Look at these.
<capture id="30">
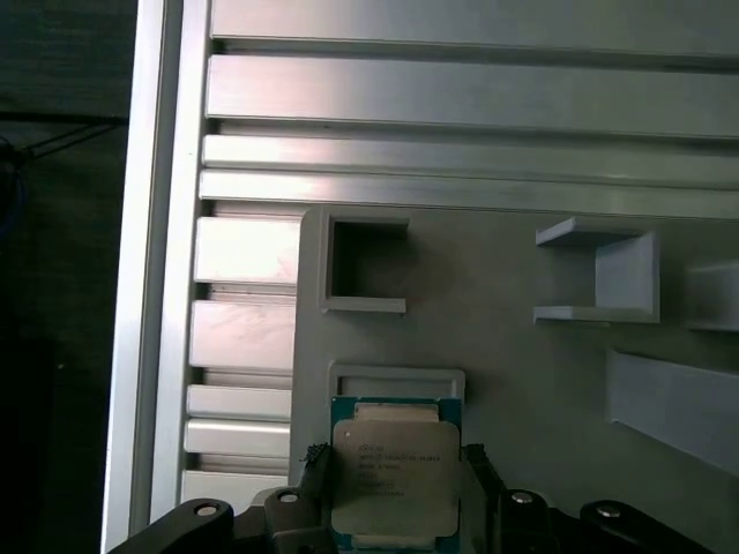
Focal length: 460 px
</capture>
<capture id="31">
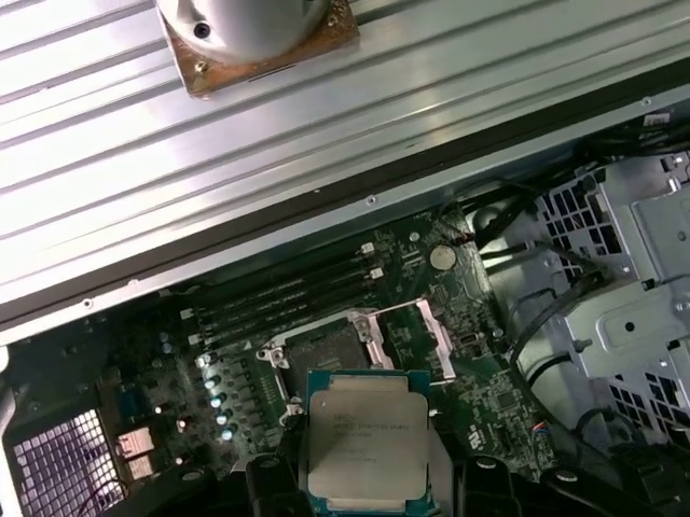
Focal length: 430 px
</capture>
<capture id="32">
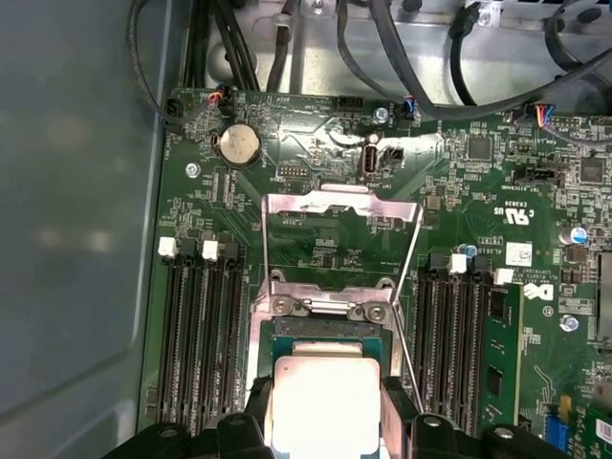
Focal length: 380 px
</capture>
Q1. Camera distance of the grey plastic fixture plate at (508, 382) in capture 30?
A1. 205 mm

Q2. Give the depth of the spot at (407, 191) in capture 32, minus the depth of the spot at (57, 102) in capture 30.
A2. -911 mm

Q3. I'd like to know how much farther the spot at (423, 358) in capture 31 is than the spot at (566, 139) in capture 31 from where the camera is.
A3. 141 mm

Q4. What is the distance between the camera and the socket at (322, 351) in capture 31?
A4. 336 mm

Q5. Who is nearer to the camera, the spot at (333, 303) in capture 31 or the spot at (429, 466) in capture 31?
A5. the spot at (429, 466) in capture 31

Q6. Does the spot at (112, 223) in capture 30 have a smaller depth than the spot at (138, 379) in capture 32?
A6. no

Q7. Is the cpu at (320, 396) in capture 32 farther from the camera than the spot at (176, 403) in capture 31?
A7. no

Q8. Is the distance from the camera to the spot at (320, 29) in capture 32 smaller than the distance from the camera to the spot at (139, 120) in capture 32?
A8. no

